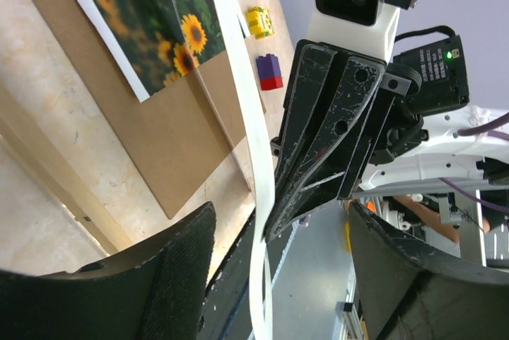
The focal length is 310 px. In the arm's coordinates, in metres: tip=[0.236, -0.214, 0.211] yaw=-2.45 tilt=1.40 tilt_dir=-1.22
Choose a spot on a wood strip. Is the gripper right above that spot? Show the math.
Wood strip: pixel (3, 115)
Going straight down, the gripper lands at: (57, 231)
Gap right in the picture ~ -0.055 m
Gap up in the picture ~ 0.075 m
Picture right, in the arm's axes = (cos(yaw), sin(yaw)) = (cos(-2.45), sin(-2.45)) = (-0.770, -0.638)
Picture up, in the arm's axes = (-sin(yaw), cos(yaw)) = (0.638, -0.770)
Move = gap right * picture right + gap up * picture up = -0.055 * (-0.770, -0.638) + 0.075 * (0.638, -0.770) = (0.090, -0.023) m
New position = tip + move = (0.236, -0.214) + (0.090, -0.023) = (0.326, -0.237) m
Distance to move = sqrt(0.090**2 + (-0.023)**2) = 0.093 m
Lined up (within 0.02 m)? 0.093 >= 0.02, so no
